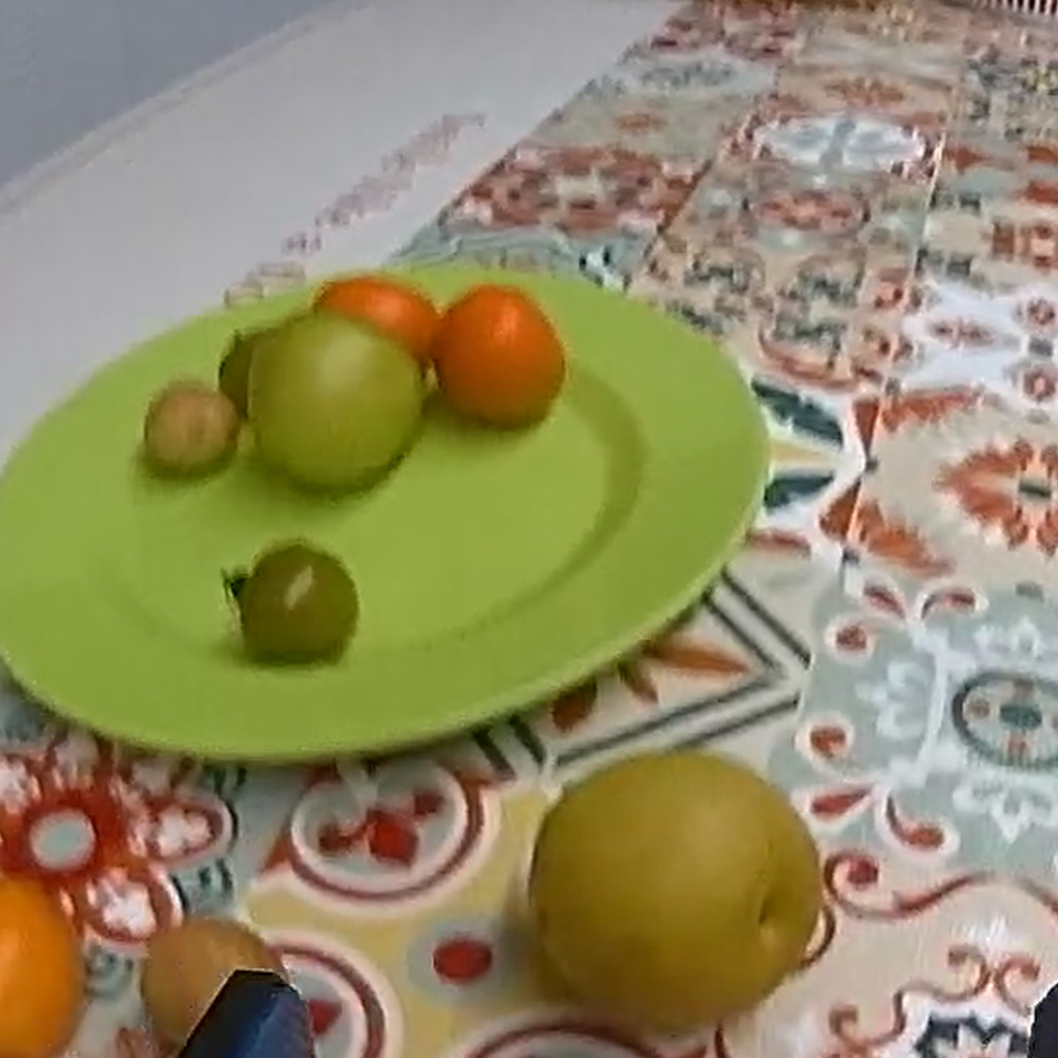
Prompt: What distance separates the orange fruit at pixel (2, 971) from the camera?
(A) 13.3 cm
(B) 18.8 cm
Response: (B)

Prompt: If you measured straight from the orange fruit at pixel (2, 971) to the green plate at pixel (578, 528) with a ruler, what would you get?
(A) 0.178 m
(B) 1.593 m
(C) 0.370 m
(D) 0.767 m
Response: (A)

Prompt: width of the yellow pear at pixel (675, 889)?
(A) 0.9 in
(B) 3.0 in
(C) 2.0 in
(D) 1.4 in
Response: (C)

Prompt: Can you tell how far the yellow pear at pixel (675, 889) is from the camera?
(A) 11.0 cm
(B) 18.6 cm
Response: (B)

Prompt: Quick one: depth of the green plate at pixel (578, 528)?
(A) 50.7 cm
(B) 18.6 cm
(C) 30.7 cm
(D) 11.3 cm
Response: (C)

